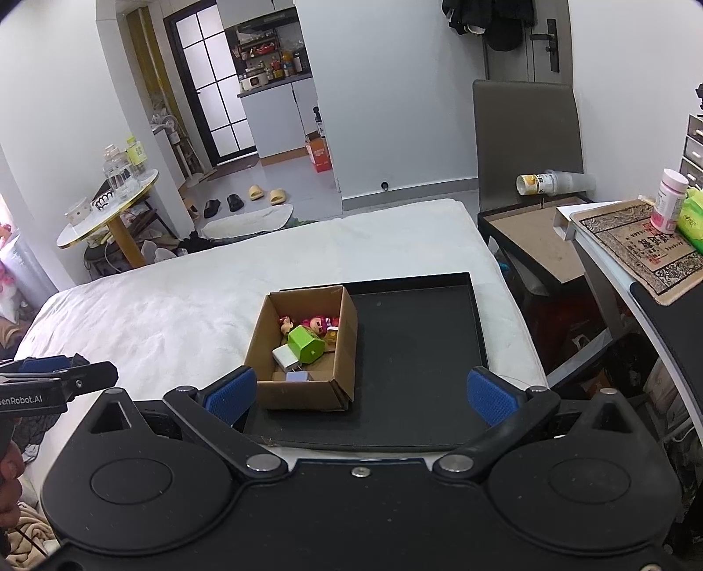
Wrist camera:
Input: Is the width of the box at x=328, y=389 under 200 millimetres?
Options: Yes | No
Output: Yes
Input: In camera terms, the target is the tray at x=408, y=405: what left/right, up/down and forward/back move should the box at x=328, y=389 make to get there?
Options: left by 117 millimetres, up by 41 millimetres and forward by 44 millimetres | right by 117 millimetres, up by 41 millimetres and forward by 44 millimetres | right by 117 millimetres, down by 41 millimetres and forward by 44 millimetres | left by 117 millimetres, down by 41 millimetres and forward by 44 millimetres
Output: right by 117 millimetres, down by 41 millimetres and forward by 44 millimetres
